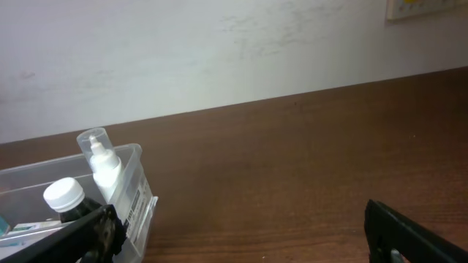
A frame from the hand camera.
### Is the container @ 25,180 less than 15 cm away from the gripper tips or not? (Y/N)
N

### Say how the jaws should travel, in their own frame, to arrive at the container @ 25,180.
left by 29.1 cm; down by 12.8 cm; forward by 19.7 cm

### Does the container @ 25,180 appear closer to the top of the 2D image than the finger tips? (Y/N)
Y

